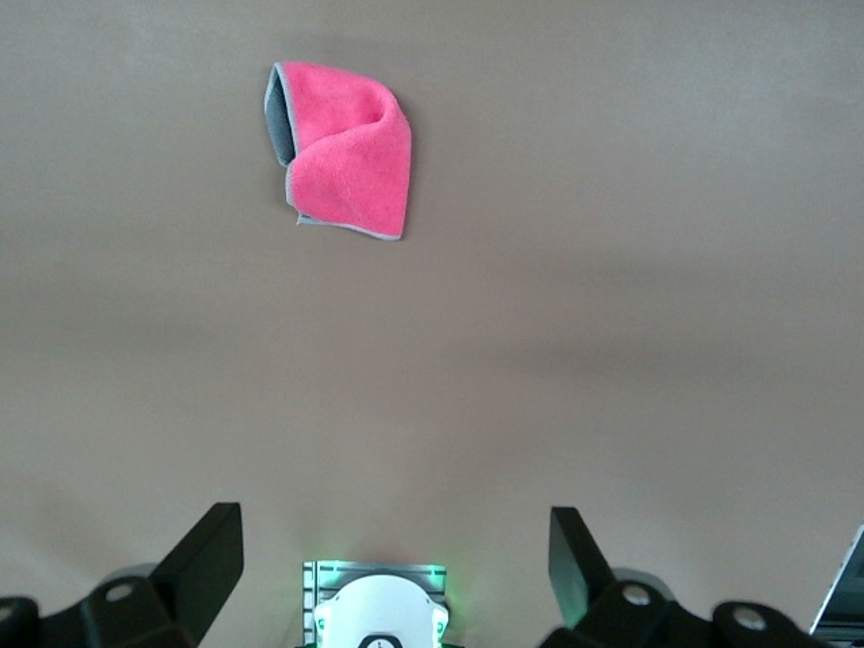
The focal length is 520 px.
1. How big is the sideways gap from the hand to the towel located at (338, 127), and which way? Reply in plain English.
The lateral offset of the towel from the gripper fingertips is 7.9 cm left.
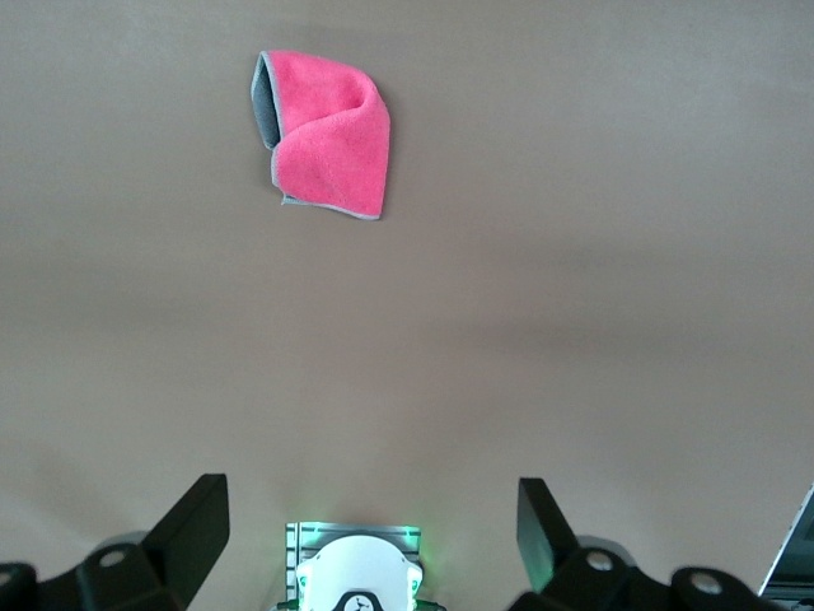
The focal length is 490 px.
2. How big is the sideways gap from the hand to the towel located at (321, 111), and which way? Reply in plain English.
The lateral offset of the towel from the gripper fingertips is 7.6 cm left.
